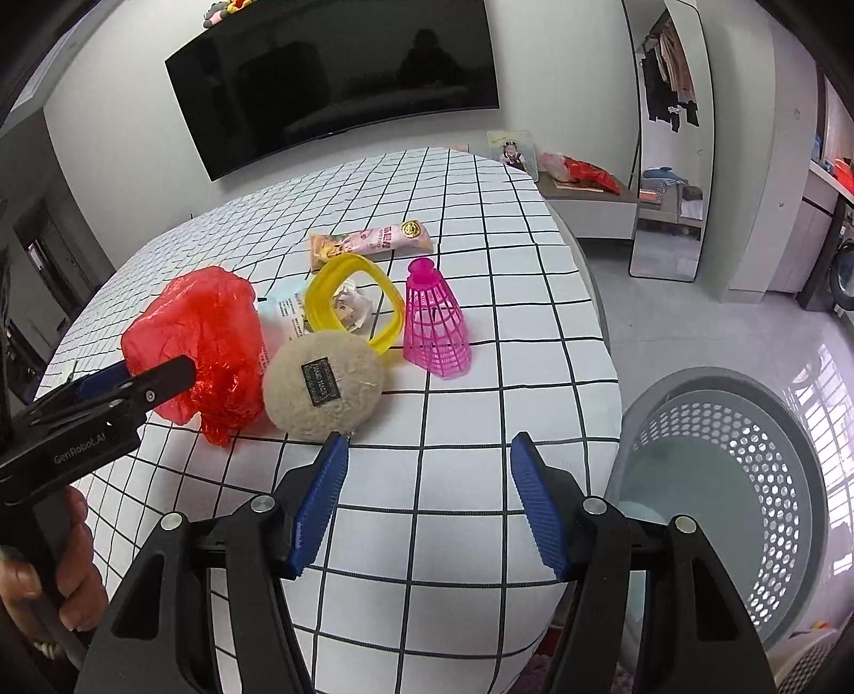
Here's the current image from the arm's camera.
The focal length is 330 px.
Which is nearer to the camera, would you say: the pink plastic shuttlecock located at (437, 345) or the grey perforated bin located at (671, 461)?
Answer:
The pink plastic shuttlecock.
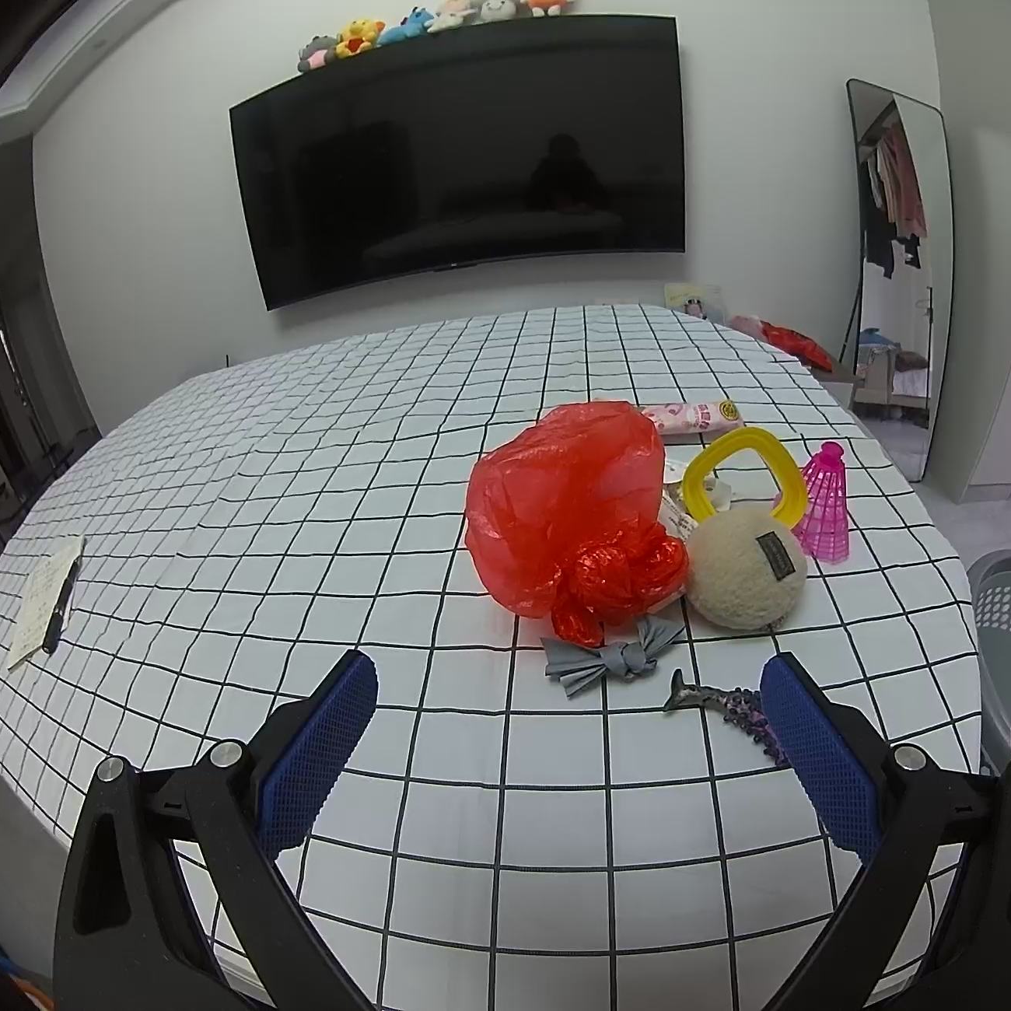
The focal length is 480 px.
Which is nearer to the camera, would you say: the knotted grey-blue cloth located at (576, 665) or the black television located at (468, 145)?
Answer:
The knotted grey-blue cloth.
